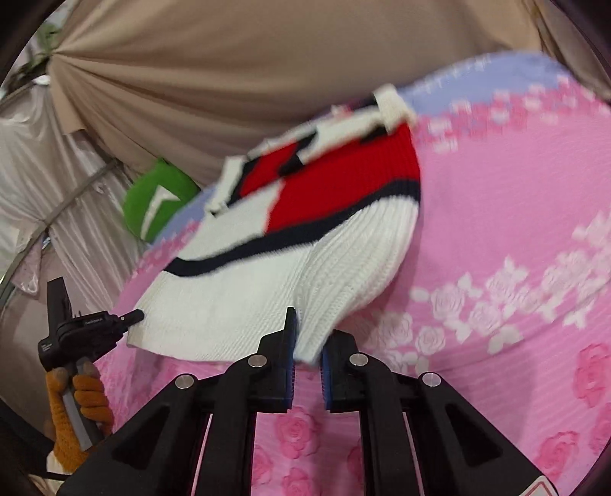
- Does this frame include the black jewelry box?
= nope
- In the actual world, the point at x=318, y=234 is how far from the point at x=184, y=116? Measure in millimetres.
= 609
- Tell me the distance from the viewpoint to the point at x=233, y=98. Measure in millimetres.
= 466
